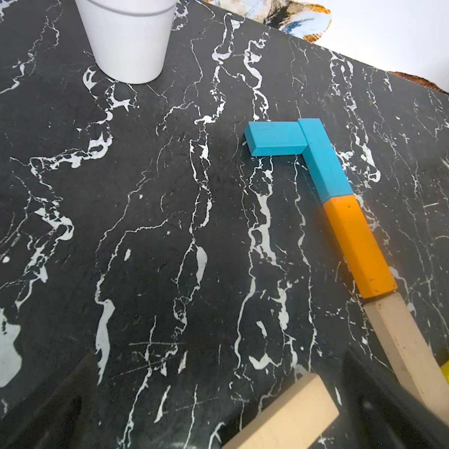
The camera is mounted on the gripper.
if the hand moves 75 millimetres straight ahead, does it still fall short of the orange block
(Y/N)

Y.

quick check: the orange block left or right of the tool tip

Going by the photo, right.

